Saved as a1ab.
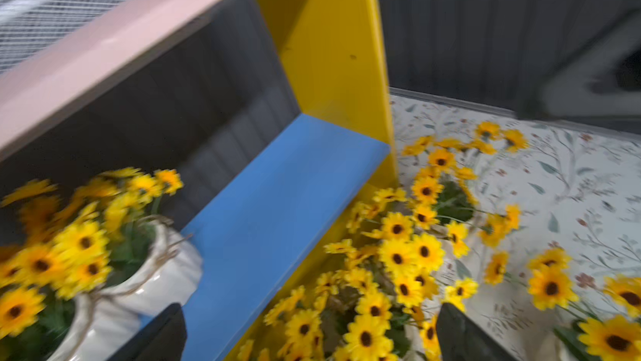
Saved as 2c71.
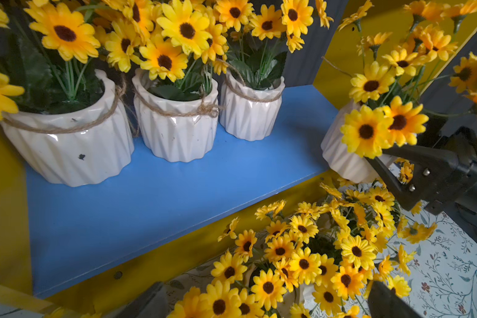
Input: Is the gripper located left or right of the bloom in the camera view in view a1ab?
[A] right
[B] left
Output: B
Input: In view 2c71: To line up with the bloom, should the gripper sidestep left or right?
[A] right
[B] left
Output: A
